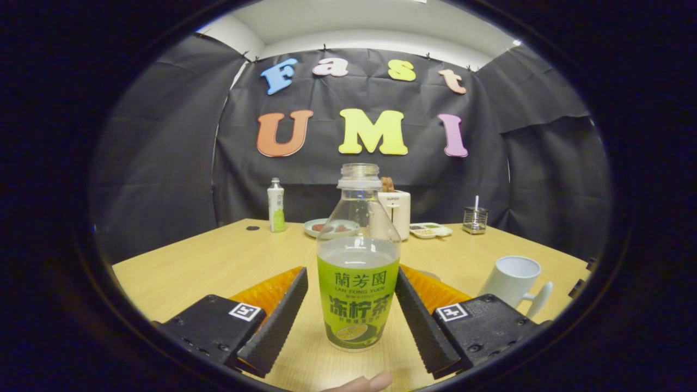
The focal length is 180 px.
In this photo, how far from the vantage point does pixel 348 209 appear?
0.395 feet

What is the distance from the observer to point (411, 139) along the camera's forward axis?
820mm

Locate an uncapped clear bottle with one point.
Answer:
[358, 283]

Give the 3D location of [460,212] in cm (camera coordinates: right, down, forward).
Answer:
(57.6, 8.0, 81.3)

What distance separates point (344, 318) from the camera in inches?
3.94

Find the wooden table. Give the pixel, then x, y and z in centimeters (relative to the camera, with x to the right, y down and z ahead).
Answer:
(218, 267), at (-27.8, 15.9, 25.0)

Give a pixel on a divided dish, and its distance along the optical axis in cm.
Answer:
(431,230), 57.7 cm

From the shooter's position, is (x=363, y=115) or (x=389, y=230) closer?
(x=389, y=230)

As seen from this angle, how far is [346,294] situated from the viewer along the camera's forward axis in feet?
0.33

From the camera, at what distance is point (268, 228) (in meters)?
0.61

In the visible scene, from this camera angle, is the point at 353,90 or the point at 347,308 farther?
the point at 353,90

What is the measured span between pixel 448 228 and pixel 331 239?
603mm

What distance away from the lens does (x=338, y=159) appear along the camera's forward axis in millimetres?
818

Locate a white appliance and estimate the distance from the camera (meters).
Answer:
(396, 212), 0.499 meters

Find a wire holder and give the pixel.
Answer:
(475, 219)

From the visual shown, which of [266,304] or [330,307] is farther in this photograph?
[330,307]

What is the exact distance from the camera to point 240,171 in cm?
75.1

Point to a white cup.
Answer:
[512, 280]

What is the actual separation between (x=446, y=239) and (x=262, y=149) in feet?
3.06

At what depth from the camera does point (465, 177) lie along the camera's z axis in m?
0.81

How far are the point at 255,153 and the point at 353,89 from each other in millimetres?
687

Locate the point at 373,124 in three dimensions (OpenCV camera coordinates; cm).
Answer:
(10.2, -44.2, 82.6)

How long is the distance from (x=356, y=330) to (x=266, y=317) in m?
0.07
